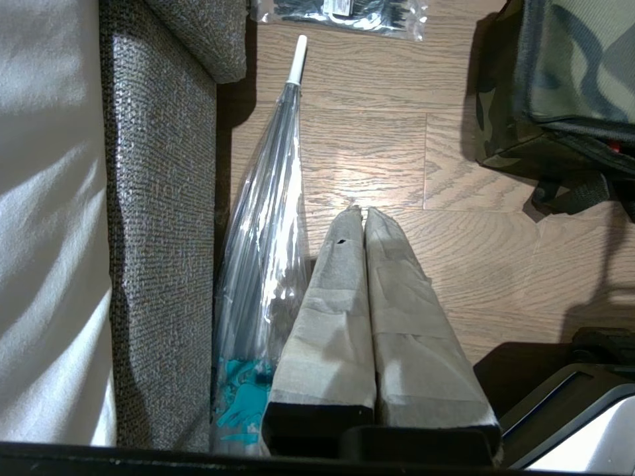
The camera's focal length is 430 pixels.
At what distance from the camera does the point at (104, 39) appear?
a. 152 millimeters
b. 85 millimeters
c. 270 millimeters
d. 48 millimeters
c
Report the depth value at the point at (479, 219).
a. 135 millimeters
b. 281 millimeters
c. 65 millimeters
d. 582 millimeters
d
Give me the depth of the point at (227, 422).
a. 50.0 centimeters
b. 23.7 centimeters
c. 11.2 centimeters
a
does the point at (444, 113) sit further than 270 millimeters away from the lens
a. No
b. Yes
b
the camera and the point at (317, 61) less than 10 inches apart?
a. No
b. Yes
a
